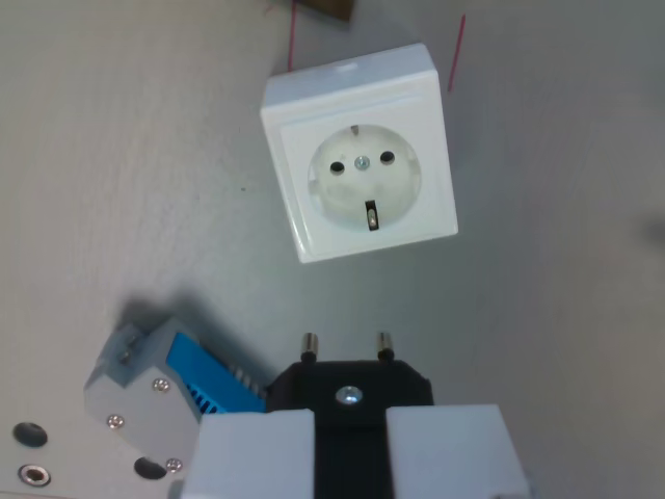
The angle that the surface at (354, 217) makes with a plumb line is 17 deg.
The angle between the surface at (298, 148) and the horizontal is 2 deg.
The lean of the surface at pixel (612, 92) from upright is 90 deg.
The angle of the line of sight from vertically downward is 26 deg.
